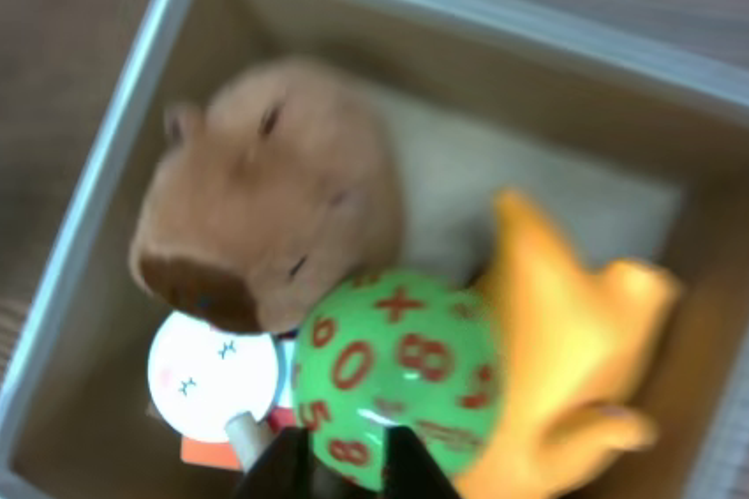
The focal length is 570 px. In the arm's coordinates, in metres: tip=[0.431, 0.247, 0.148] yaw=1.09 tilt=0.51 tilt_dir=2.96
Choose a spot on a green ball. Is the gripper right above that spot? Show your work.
Green ball: pixel (399, 367)
Going straight down, the gripper lands at: (369, 400)
Gap right in the picture ≈ 0.008 m
Gap up in the picture ≈ 0.009 m
Picture right, in the arm's axes = (cos(yaw), sin(yaw)) = (cos(1.09), sin(1.09)) = (0.462, 0.887)
Picture up, in the arm's axes = (-sin(yaw), cos(yaw)) = (-0.887, 0.462)
Move = gap right × picture right + gap up × picture up = 0.008 × (0.462, 0.887) + 0.009 × (-0.887, 0.462) = (-0.004, 0.011) m
New position = tip + move = (0.431, 0.247) + (-0.004, 0.011) = (0.427, 0.258) m
Length of the move = √((-0.004)² + 0.011²) = 0.012 m
Lined up (within 0.02 m)? 0.012 < 0.02, so yes
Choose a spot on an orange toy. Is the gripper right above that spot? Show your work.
Orange toy: pixel (578, 318)
Going straight down, the gripper lands at: (369, 400)
Gap right in the picture ≈ 0.062 m
Gap up in the picture ≈ 0.019 m
Picture right, in the arm's axes = (cos(yaw), sin(yaw)) = (cos(1.09), sin(1.09)) = (0.462, 0.887)
Picture up, in the arm's axes = (-sin(yaw), cos(yaw)) = (-0.887, 0.462)
Move = gap right × picture right + gap up × picture up = 0.062 × (0.462, 0.887) + 0.019 × (-0.887, 0.462) = (0.012, 0.064) m
New position = tip + move = (0.431, 0.247) + (0.012, 0.064) = (0.443, 0.311) m
Length of the move = √(0.012² + 0.064²) = 0.065 m
Lined up (within 0.02 m)? 0.065 ≥ 0.02, so no
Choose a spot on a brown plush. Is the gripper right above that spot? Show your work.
Brown plush: pixel (274, 210)
Going straight down, the gripper lands at: (369, 400)
Gap right in the picture ≈ -0.027 m
Gap up in the picture ≈ 0.050 m
Picture right, in the arm's axes = (cos(yaw), sin(yaw)) = (cos(1.09), sin(1.09)) = (0.462, 0.887)
Picture up, in the arm's axes = (-sin(yaw), cos(yaw)) = (-0.887, 0.462)
Move = gap right × picture right + gap up × picture up = -0.027 × (0.462, 0.887) + 0.050 × (-0.887, 0.462) = (-0.057, -0.001) m
New position = tip + move = (0.431, 0.247) + (-0.057, -0.001) = (0.374, 0.246) m
Length of the move = √((-0.057)² + (-0.001)²) = 0.057 m
Lined up (within 0.02 m)? 0.057 ≥ 0.02, so no
